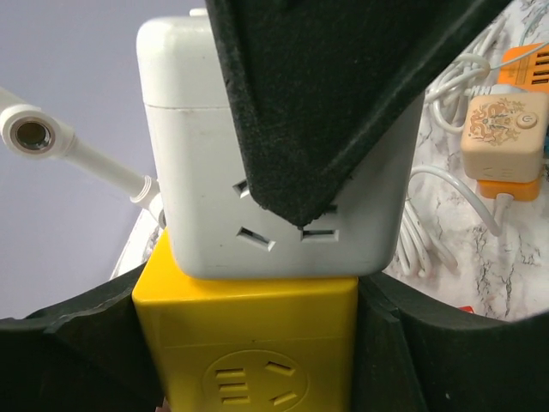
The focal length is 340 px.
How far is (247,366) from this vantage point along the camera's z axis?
0.310 ft

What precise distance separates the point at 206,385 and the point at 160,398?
0.023 m

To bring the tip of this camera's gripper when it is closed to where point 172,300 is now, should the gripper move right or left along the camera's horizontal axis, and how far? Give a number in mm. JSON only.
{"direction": "left", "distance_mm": 20}

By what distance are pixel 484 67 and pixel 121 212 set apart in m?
0.644

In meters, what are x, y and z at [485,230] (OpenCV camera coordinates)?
(0.207, 0.020, 0.329)

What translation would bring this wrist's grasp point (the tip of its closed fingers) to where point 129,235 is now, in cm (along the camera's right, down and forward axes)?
(-29.7, 3.4, 54.3)

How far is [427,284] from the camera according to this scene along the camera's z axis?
0.341m

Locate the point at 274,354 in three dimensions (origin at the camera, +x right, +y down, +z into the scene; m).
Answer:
(-0.001, 0.040, 0.092)

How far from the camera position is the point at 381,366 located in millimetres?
81

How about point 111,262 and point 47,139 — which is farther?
point 111,262

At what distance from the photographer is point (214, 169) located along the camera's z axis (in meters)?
0.068

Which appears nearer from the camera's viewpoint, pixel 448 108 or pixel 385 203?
pixel 385 203

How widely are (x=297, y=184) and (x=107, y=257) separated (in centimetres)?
70.9

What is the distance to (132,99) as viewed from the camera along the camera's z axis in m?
0.655

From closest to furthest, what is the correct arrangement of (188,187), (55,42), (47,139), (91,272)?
(188,187) < (47,139) < (55,42) < (91,272)

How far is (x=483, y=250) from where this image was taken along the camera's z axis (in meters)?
0.324

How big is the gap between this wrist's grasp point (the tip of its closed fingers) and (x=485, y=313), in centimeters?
26.2

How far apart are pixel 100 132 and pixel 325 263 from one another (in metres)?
0.659

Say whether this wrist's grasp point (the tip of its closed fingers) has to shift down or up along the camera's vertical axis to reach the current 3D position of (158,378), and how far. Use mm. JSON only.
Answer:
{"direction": "down", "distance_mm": 33}

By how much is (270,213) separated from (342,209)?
0.016 metres

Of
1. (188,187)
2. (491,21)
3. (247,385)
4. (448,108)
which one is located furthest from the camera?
(448,108)

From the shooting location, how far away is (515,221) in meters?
0.317

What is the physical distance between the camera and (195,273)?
8.2 centimetres

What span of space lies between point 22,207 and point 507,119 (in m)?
0.670

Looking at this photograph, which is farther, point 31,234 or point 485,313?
point 31,234

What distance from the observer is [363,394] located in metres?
0.097

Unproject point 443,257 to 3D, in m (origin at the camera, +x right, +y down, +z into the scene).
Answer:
(0.162, 0.045, 0.324)
